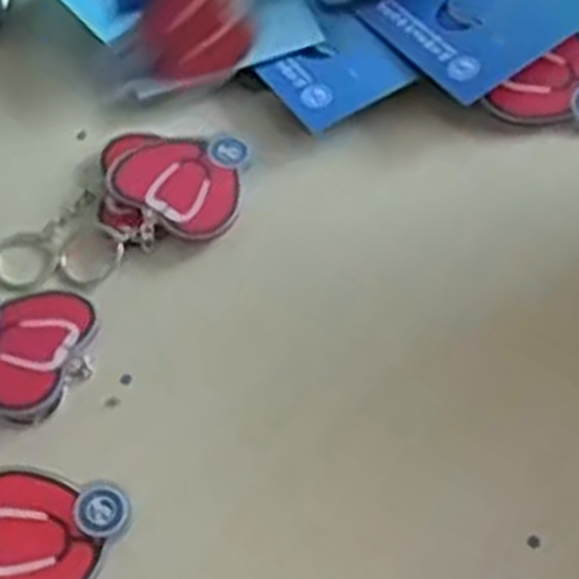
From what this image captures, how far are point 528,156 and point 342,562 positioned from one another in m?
0.176

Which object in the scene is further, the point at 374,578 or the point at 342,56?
the point at 342,56

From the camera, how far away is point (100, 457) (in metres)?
0.357

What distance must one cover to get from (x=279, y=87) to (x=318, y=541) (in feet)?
0.611

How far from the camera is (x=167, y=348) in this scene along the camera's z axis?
15.10 inches

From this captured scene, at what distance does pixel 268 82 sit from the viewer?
443 mm

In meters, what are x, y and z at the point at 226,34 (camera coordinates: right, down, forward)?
(-0.019, -0.077, 0.330)

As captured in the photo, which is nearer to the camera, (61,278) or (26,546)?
(26,546)

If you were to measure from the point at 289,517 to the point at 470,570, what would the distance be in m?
0.059

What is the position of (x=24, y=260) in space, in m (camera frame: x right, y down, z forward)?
(-0.099, -0.011, 0.407)

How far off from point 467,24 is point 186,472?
0.213 metres

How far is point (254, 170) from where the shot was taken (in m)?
0.422

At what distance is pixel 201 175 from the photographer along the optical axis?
41.6 cm

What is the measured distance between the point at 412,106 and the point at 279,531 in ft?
0.590

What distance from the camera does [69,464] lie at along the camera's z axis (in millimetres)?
355

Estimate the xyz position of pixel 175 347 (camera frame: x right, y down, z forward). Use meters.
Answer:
(-0.040, 0.020, 0.384)

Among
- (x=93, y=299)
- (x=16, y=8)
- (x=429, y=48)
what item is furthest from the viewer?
(x=16, y=8)

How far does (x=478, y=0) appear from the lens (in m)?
0.447

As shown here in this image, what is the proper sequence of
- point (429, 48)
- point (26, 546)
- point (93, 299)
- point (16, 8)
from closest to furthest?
point (26, 546), point (93, 299), point (429, 48), point (16, 8)

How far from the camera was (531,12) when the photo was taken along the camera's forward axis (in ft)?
1.434

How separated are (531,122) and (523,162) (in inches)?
0.70

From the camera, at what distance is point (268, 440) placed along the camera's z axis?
0.369m

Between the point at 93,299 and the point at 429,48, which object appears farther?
the point at 429,48
